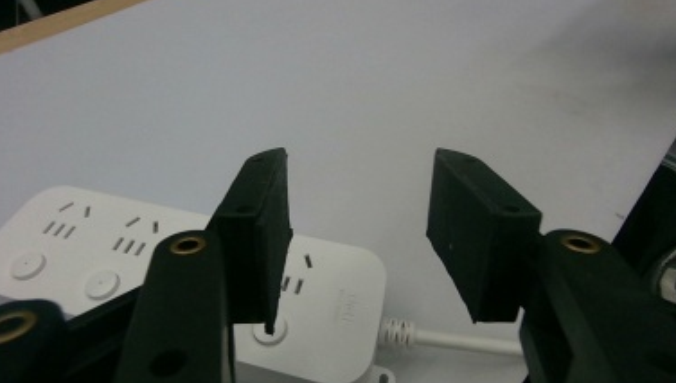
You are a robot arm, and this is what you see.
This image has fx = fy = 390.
Find the distance between the point at (468, 267) and the camera. Answer in millimeters.
=> 90 mm.
Is it the point at (207, 302) or the point at (400, 63) that's farther from the camera?
=> The point at (400, 63).
Distance of the point at (220, 267) from the lens (millimeters)?
=> 71 mm.
How much more distant from the viewpoint is the point at (488, 302) than the point at (62, 373) (millimeters)?
=> 24 mm.
distance from camera to the point at (583, 200) (millimeters)?
=> 255 mm.
For the log: distance between the point at (468, 267) and the point at (62, 373) (millimeters)?
=> 81 mm.
